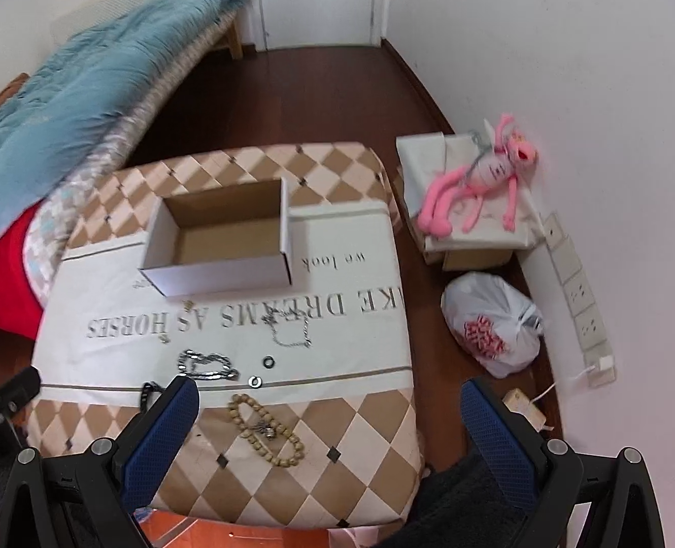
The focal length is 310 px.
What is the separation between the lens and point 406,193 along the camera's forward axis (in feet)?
2.921

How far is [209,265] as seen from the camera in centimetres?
33.0

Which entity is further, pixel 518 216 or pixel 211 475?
pixel 518 216

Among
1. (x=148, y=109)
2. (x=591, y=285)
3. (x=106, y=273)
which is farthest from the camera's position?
(x=148, y=109)

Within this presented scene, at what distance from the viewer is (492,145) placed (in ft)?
2.492

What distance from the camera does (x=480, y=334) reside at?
25.49 inches

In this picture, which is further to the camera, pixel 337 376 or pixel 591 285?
pixel 591 285

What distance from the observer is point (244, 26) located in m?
1.668

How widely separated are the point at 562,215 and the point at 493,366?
1.385 ft

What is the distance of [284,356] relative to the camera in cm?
34.1

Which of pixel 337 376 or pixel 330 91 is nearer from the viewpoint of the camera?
pixel 337 376

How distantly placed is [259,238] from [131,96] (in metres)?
0.639

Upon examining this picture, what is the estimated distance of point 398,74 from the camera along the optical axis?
164.6 centimetres

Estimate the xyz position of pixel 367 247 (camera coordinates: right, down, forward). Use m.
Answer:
(0.040, -0.036, 0.418)

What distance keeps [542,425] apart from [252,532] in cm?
76.7

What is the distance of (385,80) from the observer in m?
1.582

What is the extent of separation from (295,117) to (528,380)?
4.626 feet

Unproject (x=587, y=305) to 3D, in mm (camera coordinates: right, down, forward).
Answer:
(578, 64, 549)

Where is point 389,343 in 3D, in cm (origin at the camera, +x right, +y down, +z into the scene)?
(6.0, 7.9, 35.2)

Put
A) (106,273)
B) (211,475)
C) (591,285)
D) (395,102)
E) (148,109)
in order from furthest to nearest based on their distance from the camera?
(395,102) → (148,109) → (591,285) → (106,273) → (211,475)

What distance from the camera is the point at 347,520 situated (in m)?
0.250

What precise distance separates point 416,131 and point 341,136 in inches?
14.06

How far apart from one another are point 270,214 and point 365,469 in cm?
35.1
